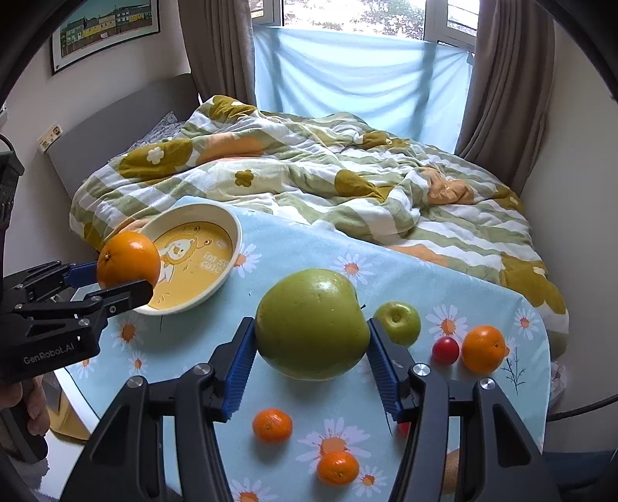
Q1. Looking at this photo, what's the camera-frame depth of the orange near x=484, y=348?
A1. 189 mm

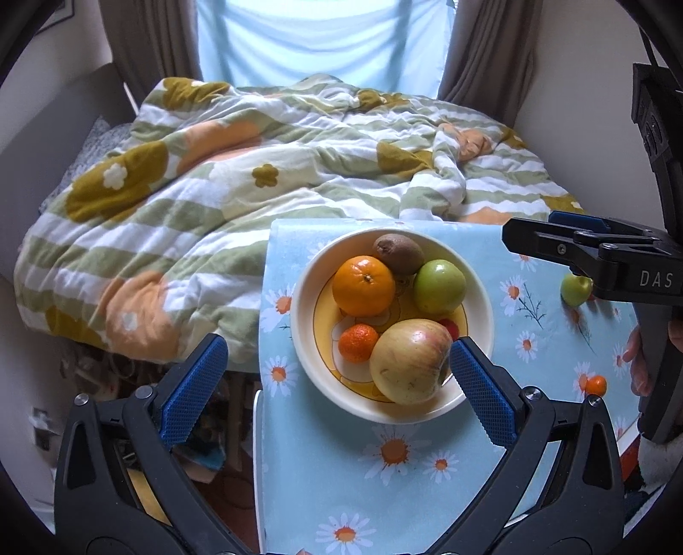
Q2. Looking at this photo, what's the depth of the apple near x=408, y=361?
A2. 170 mm

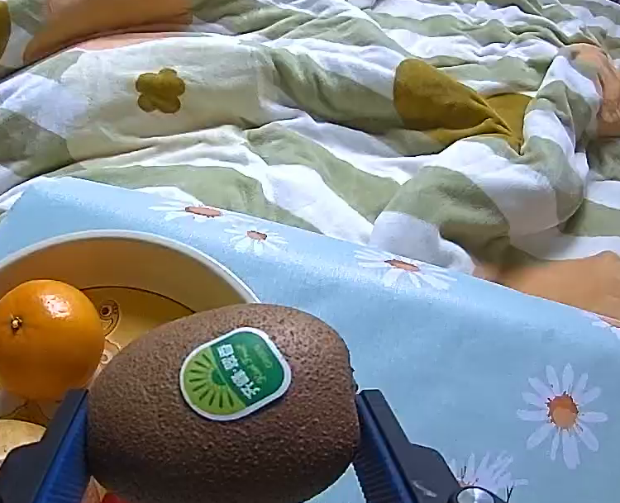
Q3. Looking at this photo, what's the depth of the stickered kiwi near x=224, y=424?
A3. 91 mm

